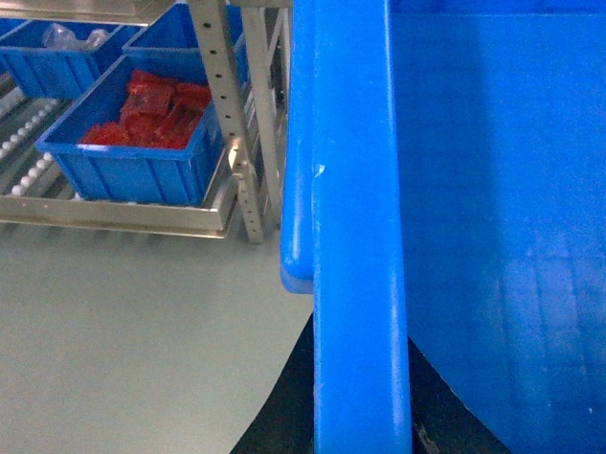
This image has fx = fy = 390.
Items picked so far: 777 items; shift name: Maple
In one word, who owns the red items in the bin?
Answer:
Unknown
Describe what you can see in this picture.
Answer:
A large, blurry bright blue surface fills the right side of the view, while at the left blue bins, one with red items in it, sit by a metal frame above a plain grey floor.
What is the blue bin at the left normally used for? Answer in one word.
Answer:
Storage
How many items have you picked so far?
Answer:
I have picked 777 items so far.
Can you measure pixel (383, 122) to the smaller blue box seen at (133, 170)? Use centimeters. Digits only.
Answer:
91.7
